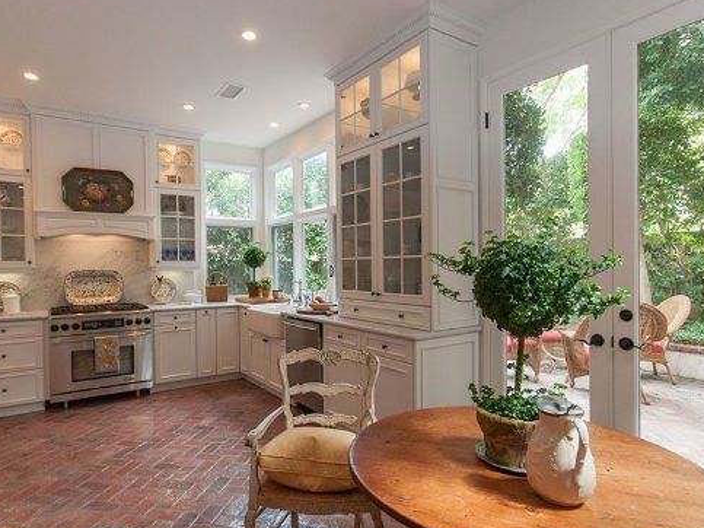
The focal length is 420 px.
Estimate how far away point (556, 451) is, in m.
1.021
